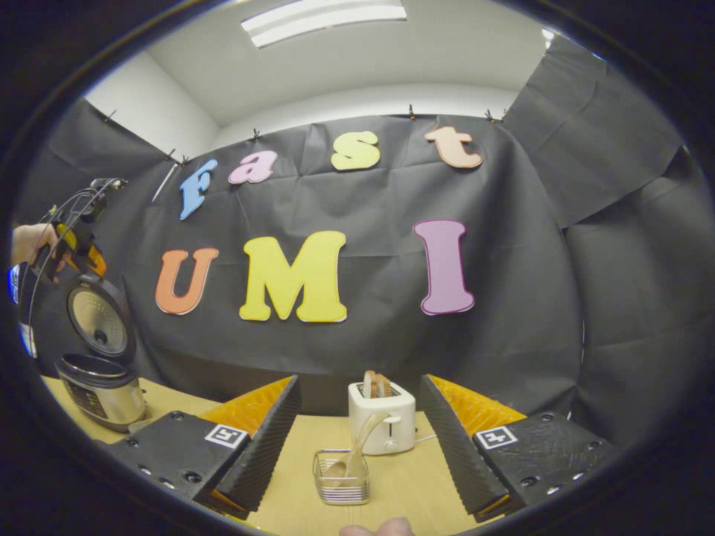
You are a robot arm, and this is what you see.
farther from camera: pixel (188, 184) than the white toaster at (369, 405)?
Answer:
yep
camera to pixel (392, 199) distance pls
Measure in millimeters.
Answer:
784
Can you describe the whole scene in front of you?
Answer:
I see a light wooden table with a white toaster holding bread, a small wire basket with utensils in it, and a cooker with its lid open on the left. Behind the table hangs a black cloth with colourful letters spelling 'Fast UMI'. My two gripper fingers reach in from either side, and a person's hand is visible at the left edge holding some equipment.
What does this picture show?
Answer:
It shows a wide-angle view past two gripper fingers of a table with kitchen items, in front of a black backdrop with colourful letters.
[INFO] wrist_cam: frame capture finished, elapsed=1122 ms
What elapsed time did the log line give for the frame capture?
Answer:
1122 ms
